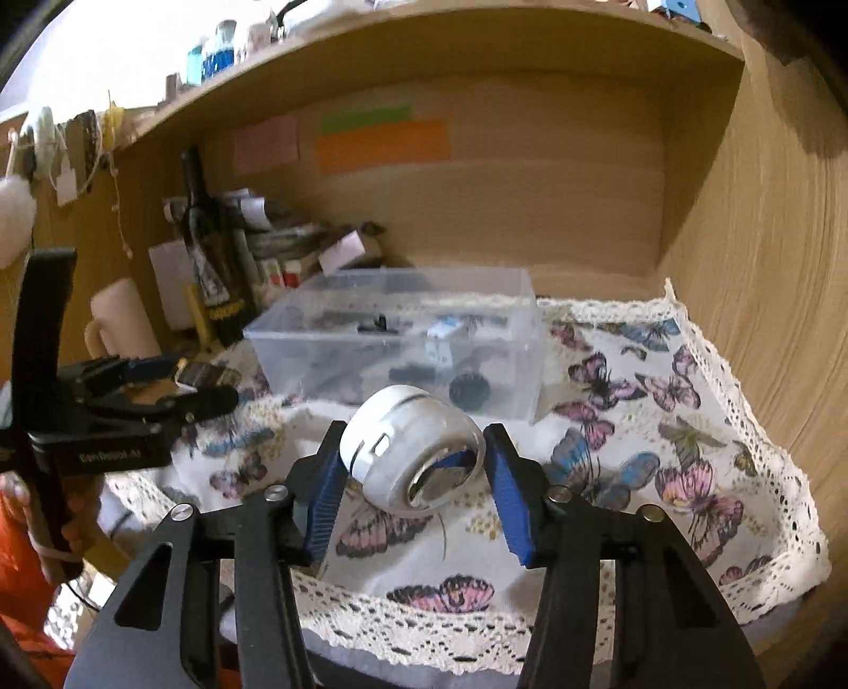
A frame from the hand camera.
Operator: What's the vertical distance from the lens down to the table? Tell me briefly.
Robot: The camera is at 7.4 inches.
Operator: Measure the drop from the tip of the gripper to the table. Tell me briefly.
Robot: The tips are 3.5 inches up.
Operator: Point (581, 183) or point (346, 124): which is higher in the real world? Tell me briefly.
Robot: It's point (346, 124).
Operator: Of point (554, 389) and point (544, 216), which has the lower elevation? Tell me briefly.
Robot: It's point (554, 389).
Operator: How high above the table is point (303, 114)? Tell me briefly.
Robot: It's 12.0 inches up.
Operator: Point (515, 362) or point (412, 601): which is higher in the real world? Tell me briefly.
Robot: Point (515, 362) is higher.
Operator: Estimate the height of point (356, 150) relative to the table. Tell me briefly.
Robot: It's 8.7 inches up.
